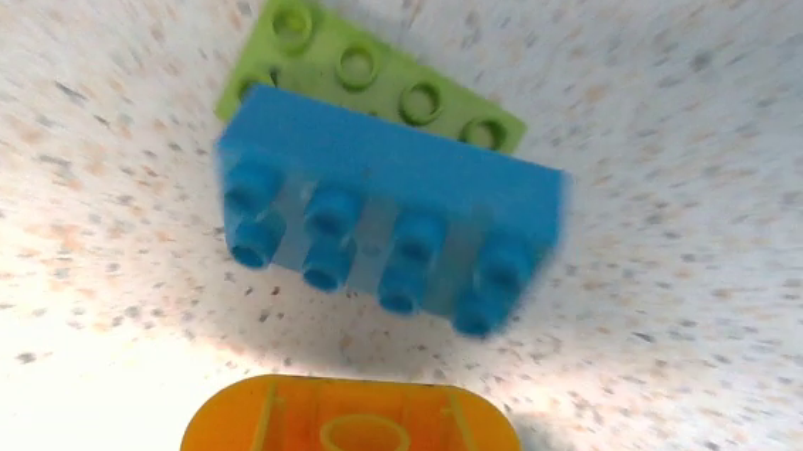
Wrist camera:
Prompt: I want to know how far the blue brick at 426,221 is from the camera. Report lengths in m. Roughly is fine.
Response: ~0.10 m

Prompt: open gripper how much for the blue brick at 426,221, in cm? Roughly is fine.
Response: ~3 cm

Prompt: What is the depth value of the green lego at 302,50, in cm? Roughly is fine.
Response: ~12 cm

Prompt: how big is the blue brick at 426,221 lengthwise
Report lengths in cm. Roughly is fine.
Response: ~6 cm

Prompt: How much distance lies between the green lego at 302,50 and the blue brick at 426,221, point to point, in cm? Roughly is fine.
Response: ~5 cm

